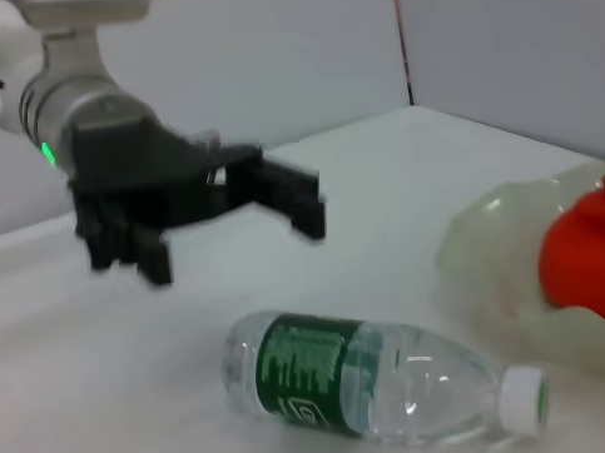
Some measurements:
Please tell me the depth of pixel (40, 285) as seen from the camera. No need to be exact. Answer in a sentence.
I'd say 720 mm.
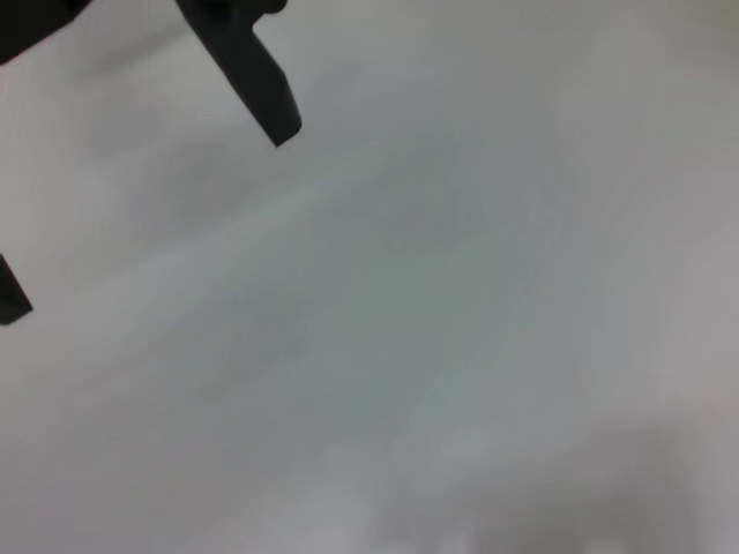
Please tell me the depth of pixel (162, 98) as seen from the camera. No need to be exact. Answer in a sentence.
I'd say 281 mm.
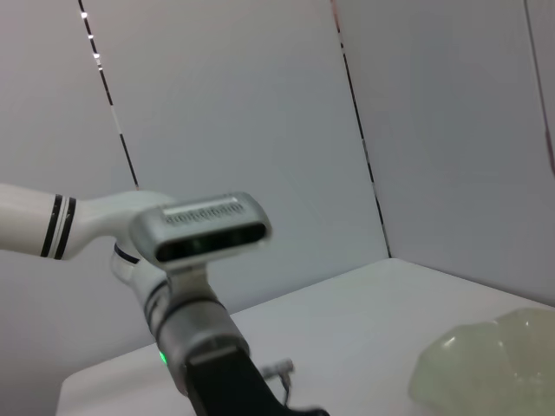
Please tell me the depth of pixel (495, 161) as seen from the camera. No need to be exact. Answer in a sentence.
I'd say 669 mm.
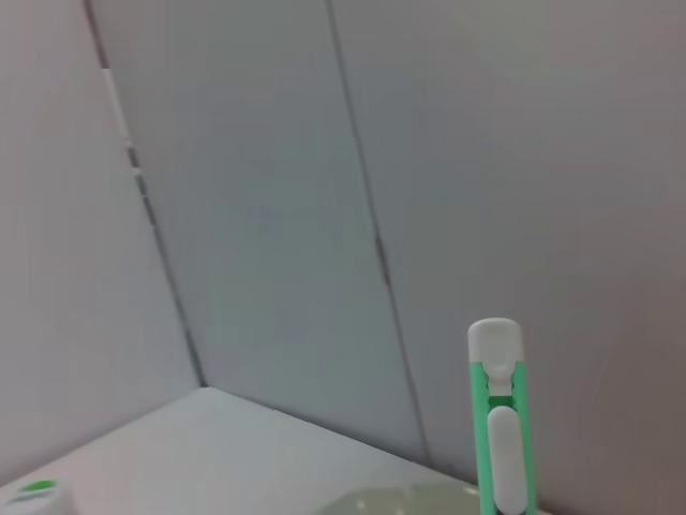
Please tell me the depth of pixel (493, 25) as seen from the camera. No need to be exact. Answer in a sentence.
I'd say 402 mm.
